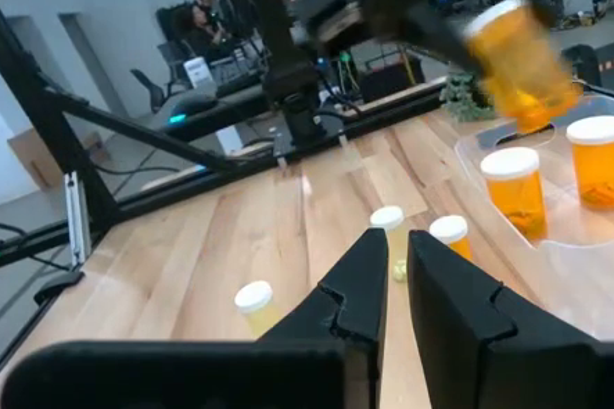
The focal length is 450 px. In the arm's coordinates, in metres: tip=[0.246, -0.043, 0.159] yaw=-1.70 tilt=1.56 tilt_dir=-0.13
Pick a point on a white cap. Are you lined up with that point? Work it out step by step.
White cap: pixel (598, 131)
Where the gripper would land if lowered vertically: below the image
Gap right in the image ≈ 0.162 m
Gap up in the image ≈ 0.253 m
Image right, in the arm's axes = (cos(yaw), sin(yaw)) = (cos(-1.70), sin(-1.70)) = (-0.129, -0.992)
Image up, in the arm's axes = (-sin(yaw), cos(yaw)) = (0.992, -0.129)
Move = gap right × image right + gap up × image up = 0.162 × (-0.129, -0.992) + 0.253 × (0.992, -0.129) = (0.230, -0.193) m
New position = tip + move = (0.246, -0.043) + (0.230, -0.193) = (0.476, -0.236) m
Length of the move = √(0.230² + (-0.193)²) = 0.300 m
Lined up (within 0.02 m)? 0.300 ≥ 0.02, so no
